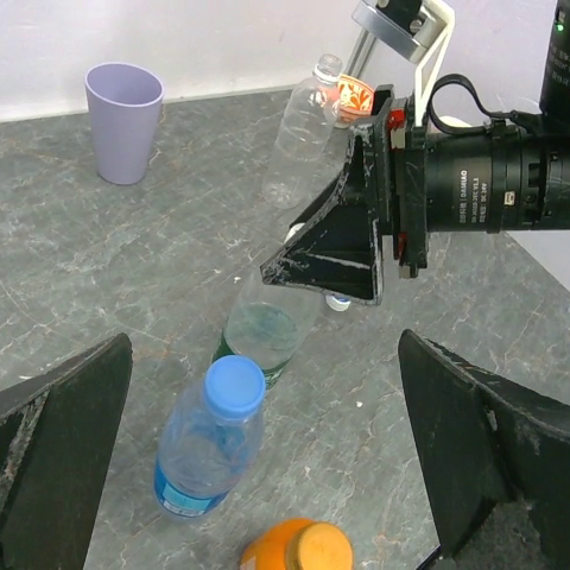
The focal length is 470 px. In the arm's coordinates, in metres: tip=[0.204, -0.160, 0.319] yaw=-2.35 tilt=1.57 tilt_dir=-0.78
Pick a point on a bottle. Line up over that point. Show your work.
Bottle: at (211, 436)
Spot straight below the gripper: (169, 541)
Error right in the picture ≈ 0.002 m
Error up in the picture ≈ 0.016 m
Picture right, in the arm's axes = (cos(yaw), sin(yaw)) = (cos(-2.35), sin(-2.35)) = (-0.703, -0.711)
Picture up, in the arm's axes = (-sin(yaw), cos(yaw)) = (0.711, -0.703)
Move = error right * picture right + error up * picture up = 0.002 * (-0.703, -0.711) + 0.016 * (0.711, -0.703) = (0.010, -0.013) m
Target = tip + move = (0.204, -0.160) + (0.010, -0.013) = (0.214, -0.173) m
Length of the move = sqrt(0.010^2 + (-0.013)^2) = 0.016 m
Lined up before moving (within 0.02 m)? 0.016 < 0.02, so yes
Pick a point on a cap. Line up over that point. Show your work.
Cap: at (235, 382)
Spot straight below the gripper: (169, 541)
Error right in the picture ≈ 0.007 m
Error up in the picture ≈ 0.032 m
Picture right, in the arm's axes = (cos(yaw), sin(yaw)) = (cos(-2.35), sin(-2.35)) = (-0.703, -0.711)
Picture up, in the arm's axes = (-sin(yaw), cos(yaw)) = (0.711, -0.703)
Move = error right * picture right + error up * picture up = 0.007 * (-0.703, -0.711) + 0.032 * (0.711, -0.703) = (0.018, -0.027) m
Target = tip + move = (0.204, -0.160) + (0.018, -0.027) = (0.222, -0.187) m
Length of the move = sqrt(0.018^2 + (-0.027)^2) = 0.032 m
Lined up before moving (within 0.02 m)? 0.032 >= 0.02, so no
